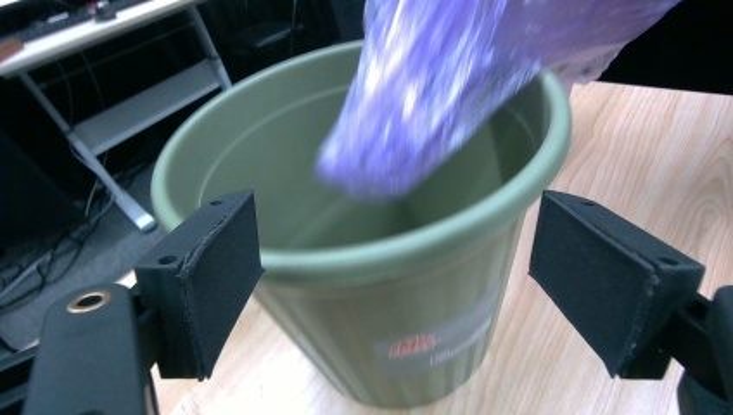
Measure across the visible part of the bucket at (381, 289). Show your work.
True size ≈ 20.4 cm
Opposite edges: (181, 126), (511, 260)
Size in pixels = √((511 - 181)² + (260 - 126)²) = 356 px
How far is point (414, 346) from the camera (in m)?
0.19
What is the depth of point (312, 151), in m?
0.30
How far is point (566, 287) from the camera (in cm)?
8.8
